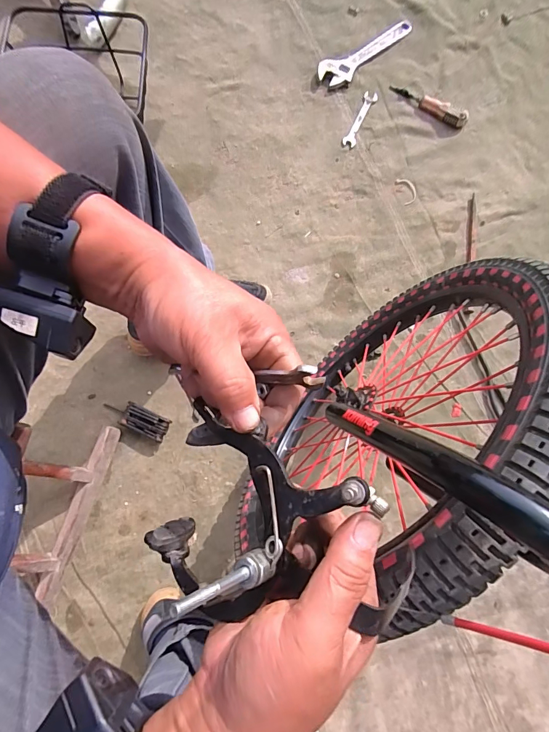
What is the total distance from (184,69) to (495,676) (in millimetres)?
1341

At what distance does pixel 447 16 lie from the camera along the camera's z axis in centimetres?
85.5

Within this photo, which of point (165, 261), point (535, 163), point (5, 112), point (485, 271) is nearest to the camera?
point (165, 261)

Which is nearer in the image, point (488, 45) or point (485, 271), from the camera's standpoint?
point (485, 271)

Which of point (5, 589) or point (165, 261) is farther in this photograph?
point (5, 589)

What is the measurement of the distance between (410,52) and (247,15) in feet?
1.21

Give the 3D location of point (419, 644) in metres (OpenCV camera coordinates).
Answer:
(0.253, 0.486, 0.676)

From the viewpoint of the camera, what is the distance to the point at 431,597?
0.862 ft

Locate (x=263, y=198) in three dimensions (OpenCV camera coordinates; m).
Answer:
(-0.023, -0.350, 0.810)

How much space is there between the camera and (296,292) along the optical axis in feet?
2.55

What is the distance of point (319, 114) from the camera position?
0.83 m

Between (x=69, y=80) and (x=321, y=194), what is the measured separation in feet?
2.00

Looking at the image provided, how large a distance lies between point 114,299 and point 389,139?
0.81 m

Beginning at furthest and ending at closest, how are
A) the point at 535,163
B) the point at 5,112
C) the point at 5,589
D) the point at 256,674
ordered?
the point at 535,163 > the point at 5,589 > the point at 5,112 > the point at 256,674

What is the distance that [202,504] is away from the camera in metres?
0.69

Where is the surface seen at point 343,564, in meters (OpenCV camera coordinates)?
(0.031, 0.090, 0.176)

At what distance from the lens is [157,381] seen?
0.74 metres

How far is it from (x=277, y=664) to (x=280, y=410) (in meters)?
0.12

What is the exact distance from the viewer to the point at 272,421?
0.773 feet

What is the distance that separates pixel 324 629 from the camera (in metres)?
0.17

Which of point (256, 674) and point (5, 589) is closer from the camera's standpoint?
point (256, 674)

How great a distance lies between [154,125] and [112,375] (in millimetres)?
542

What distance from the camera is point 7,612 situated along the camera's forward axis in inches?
12.63
